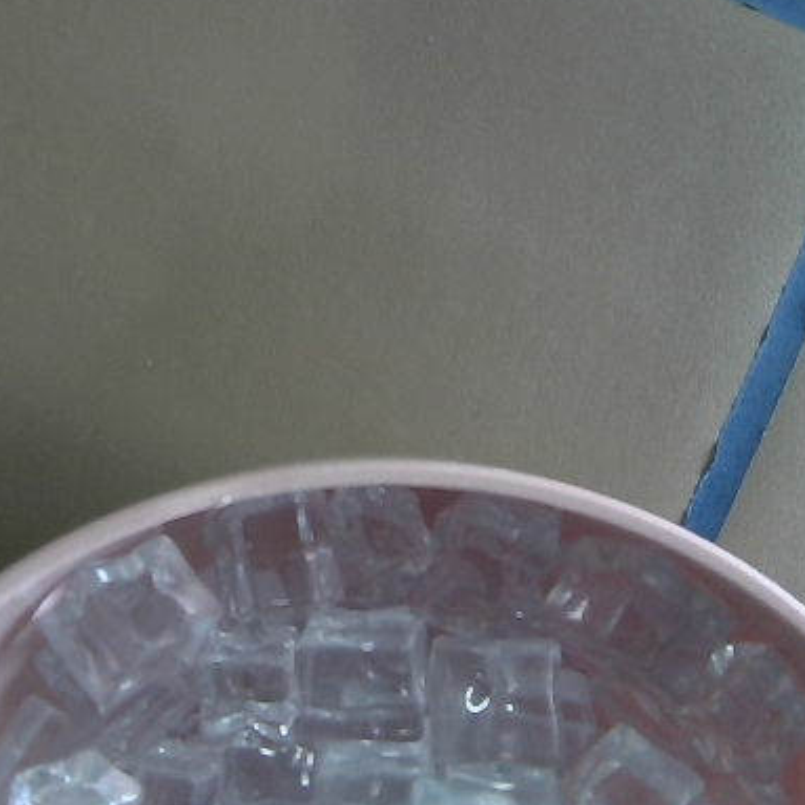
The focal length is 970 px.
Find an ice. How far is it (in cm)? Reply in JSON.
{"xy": [356, 658], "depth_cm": 18.8}
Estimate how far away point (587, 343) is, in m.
0.241
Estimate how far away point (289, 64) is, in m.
0.235
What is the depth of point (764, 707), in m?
0.176
